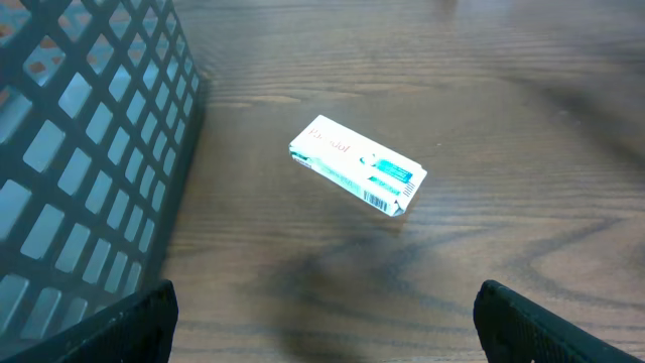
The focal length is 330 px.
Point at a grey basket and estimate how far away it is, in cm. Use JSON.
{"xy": [99, 79], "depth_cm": 20.0}
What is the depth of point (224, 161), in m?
0.357
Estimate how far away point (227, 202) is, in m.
0.331
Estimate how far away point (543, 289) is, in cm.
26.3
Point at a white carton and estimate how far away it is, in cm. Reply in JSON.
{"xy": [377, 174], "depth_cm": 30.2}
